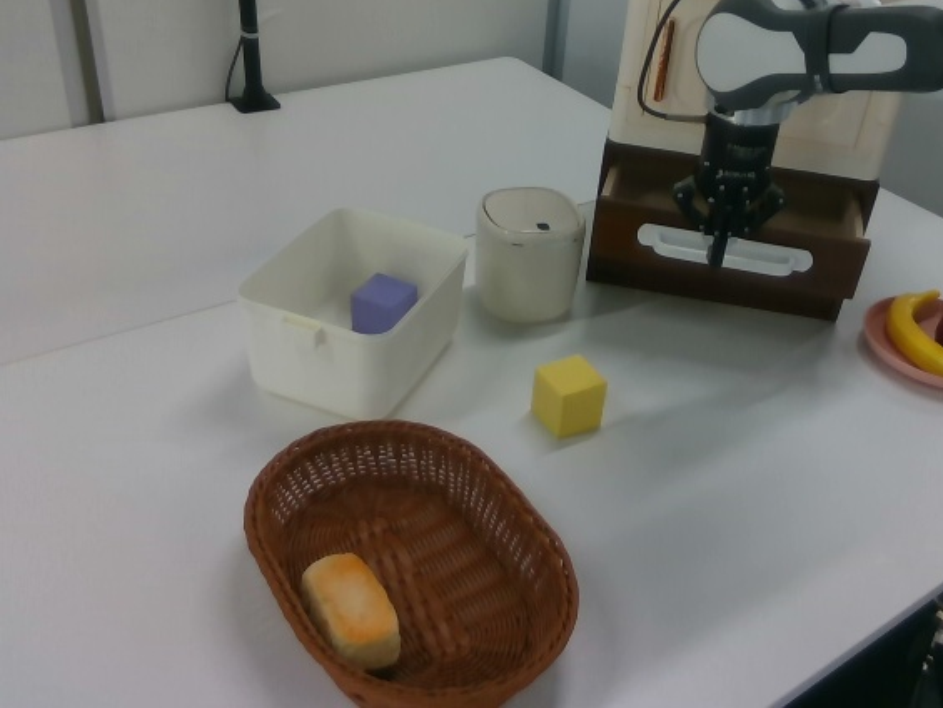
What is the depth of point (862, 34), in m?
0.76
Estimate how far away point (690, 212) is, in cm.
109.2
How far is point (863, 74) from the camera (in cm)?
76.5
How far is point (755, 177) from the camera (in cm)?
107.3
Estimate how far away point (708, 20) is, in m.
0.87
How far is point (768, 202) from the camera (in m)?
1.09
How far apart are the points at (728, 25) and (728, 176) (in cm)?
24.4
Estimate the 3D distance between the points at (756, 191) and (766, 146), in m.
0.06
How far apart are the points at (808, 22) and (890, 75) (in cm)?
8.4
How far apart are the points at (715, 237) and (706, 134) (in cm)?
12.0
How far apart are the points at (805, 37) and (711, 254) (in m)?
0.36
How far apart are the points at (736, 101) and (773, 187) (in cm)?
22.8
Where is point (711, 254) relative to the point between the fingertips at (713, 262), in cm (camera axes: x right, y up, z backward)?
-0.5, 0.8, 1.8
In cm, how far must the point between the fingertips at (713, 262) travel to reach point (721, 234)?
3.6
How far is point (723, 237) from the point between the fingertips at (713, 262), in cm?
3.6
